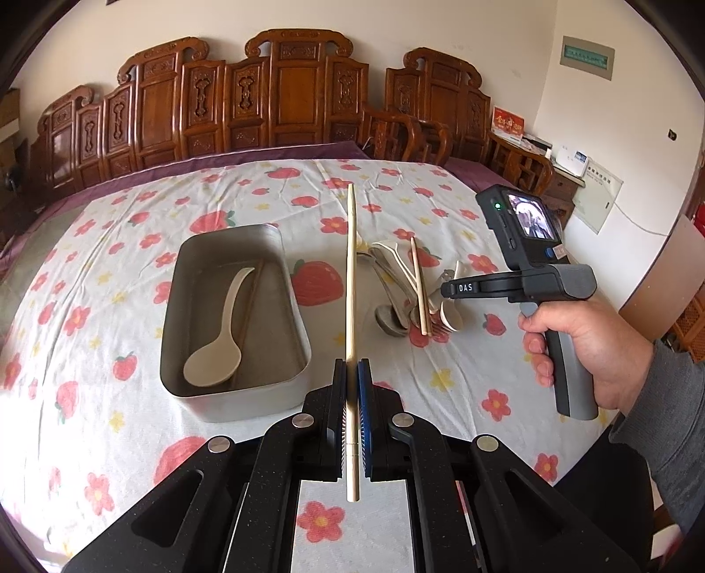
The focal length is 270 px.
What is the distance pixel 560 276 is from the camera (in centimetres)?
14.5

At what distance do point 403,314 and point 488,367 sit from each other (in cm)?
11.4

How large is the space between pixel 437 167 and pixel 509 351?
668 mm

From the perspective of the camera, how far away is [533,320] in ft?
0.570

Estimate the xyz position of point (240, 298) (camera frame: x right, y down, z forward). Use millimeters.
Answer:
(-126, -2, 290)

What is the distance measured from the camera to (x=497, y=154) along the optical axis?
1261 mm

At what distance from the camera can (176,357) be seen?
194mm

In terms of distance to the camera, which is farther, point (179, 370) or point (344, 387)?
point (179, 370)

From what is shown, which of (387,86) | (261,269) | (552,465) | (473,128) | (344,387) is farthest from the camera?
(473,128)

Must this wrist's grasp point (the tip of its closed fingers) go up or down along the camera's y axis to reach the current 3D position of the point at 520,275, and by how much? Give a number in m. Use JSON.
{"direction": "up", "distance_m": 0.054}

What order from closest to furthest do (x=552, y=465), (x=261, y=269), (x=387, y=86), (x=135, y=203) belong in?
(x=552, y=465) → (x=261, y=269) → (x=135, y=203) → (x=387, y=86)

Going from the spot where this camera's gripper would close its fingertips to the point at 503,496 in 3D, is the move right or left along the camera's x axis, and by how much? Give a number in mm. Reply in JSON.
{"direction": "right", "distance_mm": 36}

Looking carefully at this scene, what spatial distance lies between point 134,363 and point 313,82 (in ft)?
4.386

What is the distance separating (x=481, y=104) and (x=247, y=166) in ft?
4.826

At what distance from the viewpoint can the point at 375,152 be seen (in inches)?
41.09

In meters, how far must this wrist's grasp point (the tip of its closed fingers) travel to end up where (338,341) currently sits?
0.138

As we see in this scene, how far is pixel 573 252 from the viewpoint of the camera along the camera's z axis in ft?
4.501

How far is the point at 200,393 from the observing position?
20.4 cm

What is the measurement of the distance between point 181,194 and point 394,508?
0.640 meters

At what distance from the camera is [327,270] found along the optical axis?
1.117 feet

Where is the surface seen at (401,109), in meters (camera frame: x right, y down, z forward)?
(0.260, -0.996, 1.153)

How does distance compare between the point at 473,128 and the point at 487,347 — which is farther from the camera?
the point at 473,128

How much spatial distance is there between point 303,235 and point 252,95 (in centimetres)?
108.3

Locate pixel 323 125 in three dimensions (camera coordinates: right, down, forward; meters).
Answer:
(-0.137, -0.841, 1.109)

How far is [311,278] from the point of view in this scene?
0.327 meters

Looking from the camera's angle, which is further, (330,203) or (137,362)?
(330,203)

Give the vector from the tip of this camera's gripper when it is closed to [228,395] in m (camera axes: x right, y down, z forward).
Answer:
(-0.083, 0.030, 0.031)
